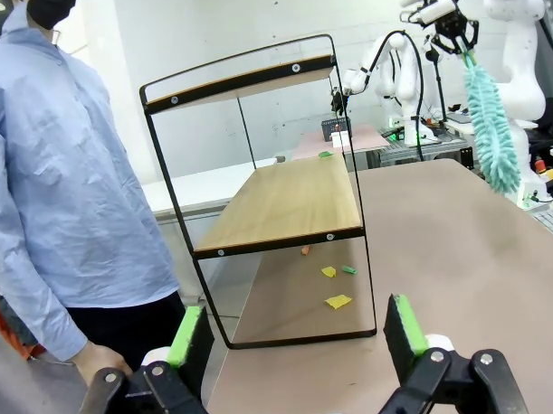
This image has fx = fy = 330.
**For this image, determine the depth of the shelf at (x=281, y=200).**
19.2 inches

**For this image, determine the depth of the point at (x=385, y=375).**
13.0 inches

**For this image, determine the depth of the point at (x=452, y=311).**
15.5 inches

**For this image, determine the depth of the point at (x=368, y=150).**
73.2 inches

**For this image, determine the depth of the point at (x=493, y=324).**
13.5 inches

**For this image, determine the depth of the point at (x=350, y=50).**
126.8 inches

